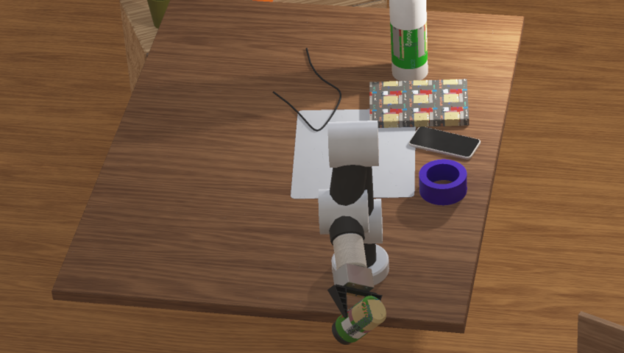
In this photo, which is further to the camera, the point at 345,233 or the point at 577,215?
the point at 577,215

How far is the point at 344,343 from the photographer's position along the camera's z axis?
484.0 cm

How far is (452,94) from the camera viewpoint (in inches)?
219.76

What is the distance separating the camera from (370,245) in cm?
504.0

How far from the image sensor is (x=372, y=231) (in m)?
4.990

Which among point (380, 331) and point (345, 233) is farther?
point (380, 331)

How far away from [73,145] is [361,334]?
2.325 meters

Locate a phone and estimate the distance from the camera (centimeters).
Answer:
(444, 143), 545.1 centimeters

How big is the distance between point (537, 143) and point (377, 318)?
2162 millimetres

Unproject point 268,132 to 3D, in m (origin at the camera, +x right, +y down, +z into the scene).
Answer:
(-0.103, -0.104, 5.535)

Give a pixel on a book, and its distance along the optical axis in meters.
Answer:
(419, 103), 5.561 meters

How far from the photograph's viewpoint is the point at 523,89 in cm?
704.5

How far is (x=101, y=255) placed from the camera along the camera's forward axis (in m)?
5.208

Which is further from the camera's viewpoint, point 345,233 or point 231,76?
point 231,76

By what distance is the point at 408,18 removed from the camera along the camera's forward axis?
554.8 centimetres

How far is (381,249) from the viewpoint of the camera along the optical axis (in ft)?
16.789

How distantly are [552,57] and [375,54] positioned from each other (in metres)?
1.518

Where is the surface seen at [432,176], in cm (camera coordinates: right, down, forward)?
(27.7, 0.1, 533.9)

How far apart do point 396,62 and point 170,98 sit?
0.558 metres
